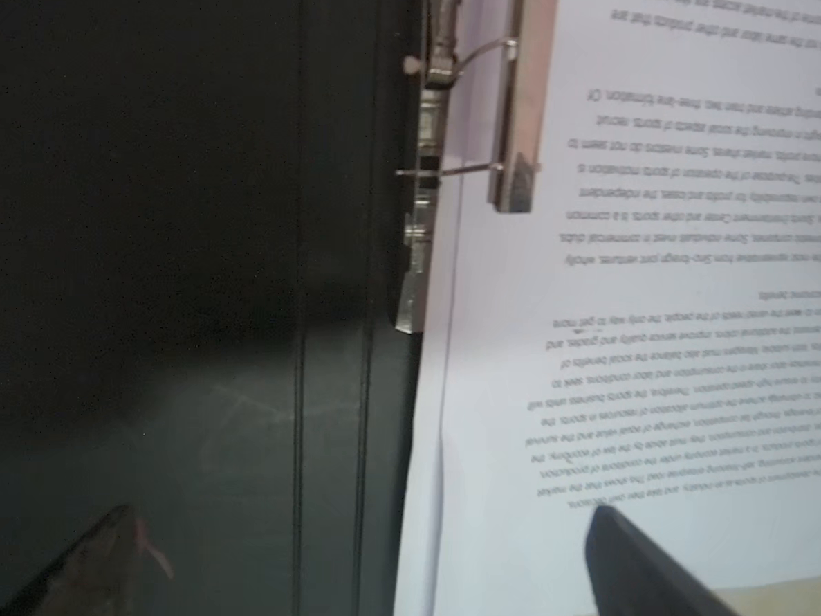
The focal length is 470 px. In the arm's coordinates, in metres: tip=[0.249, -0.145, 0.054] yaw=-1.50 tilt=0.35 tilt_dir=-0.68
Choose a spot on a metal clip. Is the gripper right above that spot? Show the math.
Metal clip: at (519, 40)
Spot straight below the gripper: (321, 425)
Offset right in the picture ≈ 0.042 m
Offset up in the picture ≈ 0.093 m
Picture right, in the arm's axes = (cos(yaw), sin(yaw)) = (cos(-1.50), sin(-1.50)) = (0.071, -0.997)
Picture up, in the arm's axes = (-sin(yaw), cos(yaw)) = (0.997, 0.071)
Move = offset right × picture right + offset up × picture up = 0.042 × (0.071, -0.997) + 0.093 × (0.997, 0.071) = (0.096, -0.035) m
Target = tip + move = (0.249, -0.145) + (0.096, -0.035) = (0.345, -0.180) m
Distance to move = √(0.096² + (-0.035)²) = 0.102 m
Lined up (within 0.02 m)? 0.102 ≥ 0.02, so no
